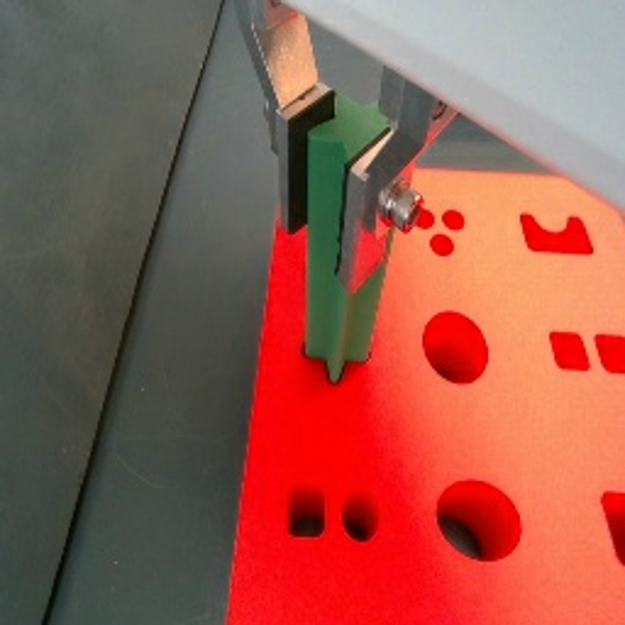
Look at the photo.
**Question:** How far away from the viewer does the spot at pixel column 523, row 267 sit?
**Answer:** Around 9.4 in.

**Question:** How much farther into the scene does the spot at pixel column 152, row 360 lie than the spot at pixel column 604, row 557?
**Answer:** It's 4.3 in farther away.

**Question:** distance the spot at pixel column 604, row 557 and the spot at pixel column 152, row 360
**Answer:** Estimated: 10.8 in.

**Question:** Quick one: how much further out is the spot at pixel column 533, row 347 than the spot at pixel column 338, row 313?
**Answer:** 1.6 in.

